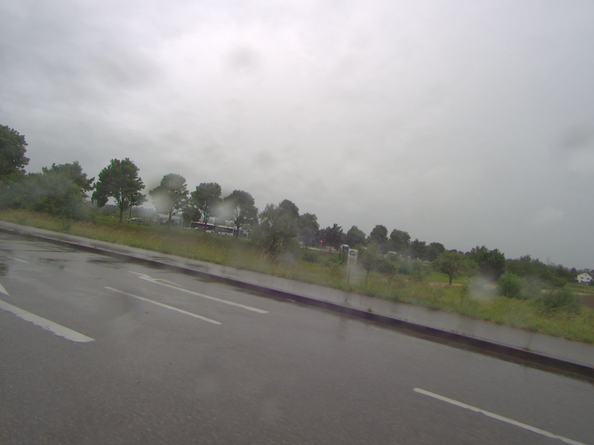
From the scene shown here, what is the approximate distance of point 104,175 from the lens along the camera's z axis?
188ft

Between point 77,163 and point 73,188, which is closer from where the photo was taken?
point 73,188

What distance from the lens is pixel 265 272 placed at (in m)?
11.9

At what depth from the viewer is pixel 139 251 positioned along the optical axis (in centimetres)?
1386

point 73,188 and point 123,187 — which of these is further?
point 123,187

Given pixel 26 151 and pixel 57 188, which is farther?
pixel 26 151

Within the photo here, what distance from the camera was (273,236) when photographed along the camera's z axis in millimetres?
45055

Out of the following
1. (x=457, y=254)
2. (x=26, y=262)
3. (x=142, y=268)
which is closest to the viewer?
(x=26, y=262)

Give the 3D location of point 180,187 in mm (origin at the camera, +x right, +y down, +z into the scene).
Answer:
(-20300, -5785, 65275)

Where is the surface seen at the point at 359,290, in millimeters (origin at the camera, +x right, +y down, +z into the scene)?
(1779, 1881, 10352)

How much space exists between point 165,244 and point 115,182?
4644cm

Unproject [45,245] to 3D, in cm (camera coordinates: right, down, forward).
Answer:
(-935, 82, 1403)

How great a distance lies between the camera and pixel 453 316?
8.65 meters

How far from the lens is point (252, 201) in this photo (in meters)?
80.5

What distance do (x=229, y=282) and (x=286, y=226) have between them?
35.7 meters

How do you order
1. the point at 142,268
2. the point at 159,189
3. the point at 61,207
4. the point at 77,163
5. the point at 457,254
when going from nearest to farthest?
1. the point at 142,268
2. the point at 61,207
3. the point at 77,163
4. the point at 159,189
5. the point at 457,254

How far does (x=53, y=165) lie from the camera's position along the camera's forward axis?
52196 mm

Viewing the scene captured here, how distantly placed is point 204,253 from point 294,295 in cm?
766

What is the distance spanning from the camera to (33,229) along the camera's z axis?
58.8 feet

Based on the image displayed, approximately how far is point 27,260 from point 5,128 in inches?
1782

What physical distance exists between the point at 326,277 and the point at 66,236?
1207 cm

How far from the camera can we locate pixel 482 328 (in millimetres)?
7735

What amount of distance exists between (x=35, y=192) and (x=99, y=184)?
18.0m
